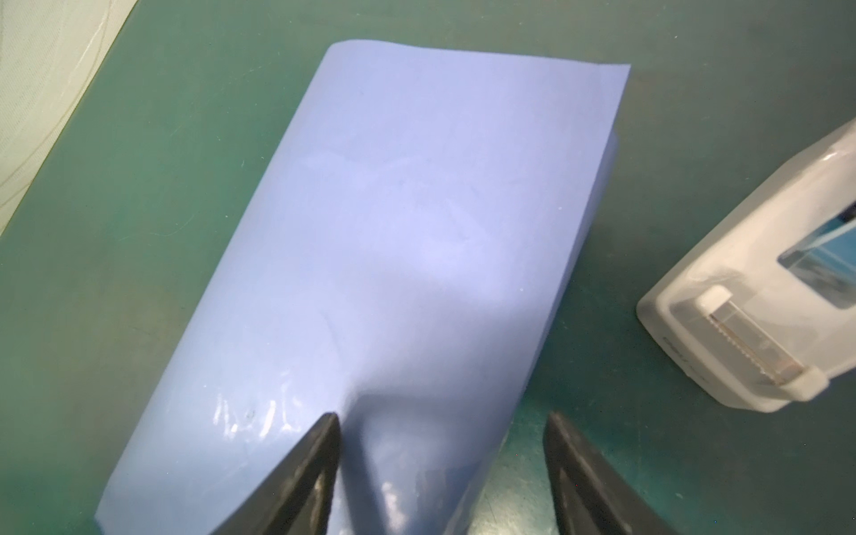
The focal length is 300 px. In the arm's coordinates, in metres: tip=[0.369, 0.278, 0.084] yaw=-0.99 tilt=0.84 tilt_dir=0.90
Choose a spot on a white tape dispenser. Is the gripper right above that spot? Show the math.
White tape dispenser: at (759, 301)
Spot straight below the gripper: (434, 427)
Gap right in the picture ≈ 0.105 m
Gap up in the picture ≈ 0.036 m
Picture right, in the arm's axes = (cos(yaw), sin(yaw)) = (cos(-0.99), sin(-0.99)) = (0.549, -0.836)
Picture up, in the arm's axes = (-sin(yaw), cos(yaw)) = (0.836, 0.549)
Move = gap right · picture right + gap up · picture up = 0.105 · (0.549, -0.836) + 0.036 · (0.836, 0.549) = (0.088, -0.068) m
Target = tip + move = (0.369, 0.278) + (0.088, -0.068) = (0.457, 0.210) m
Distance to move = √(0.088² + (-0.068)²) = 0.111 m
Lined up (within 0.02 m)? 0.111 ≥ 0.02, so no
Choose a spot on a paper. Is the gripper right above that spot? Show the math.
Paper: at (417, 232)
Spot straight below the gripper: (434, 427)
Gap right in the picture ≈ -0.004 m
Gap up in the picture ≈ 0.060 m
Picture right, in the arm's axes = (cos(yaw), sin(yaw)) = (cos(-0.99), sin(-0.99)) = (0.549, -0.836)
Picture up, in the arm's axes = (-sin(yaw), cos(yaw)) = (0.836, 0.549)
Move = gap right · picture right + gap up · picture up = -0.004 · (0.549, -0.836) + 0.060 · (0.836, 0.549) = (0.048, 0.036) m
Target = tip + move = (0.369, 0.278) + (0.048, 0.036) = (0.417, 0.314) m
Distance to move = √(0.048² + 0.036²) = 0.060 m
Lined up (within 0.02 m)? 0.060 ≥ 0.02, so no
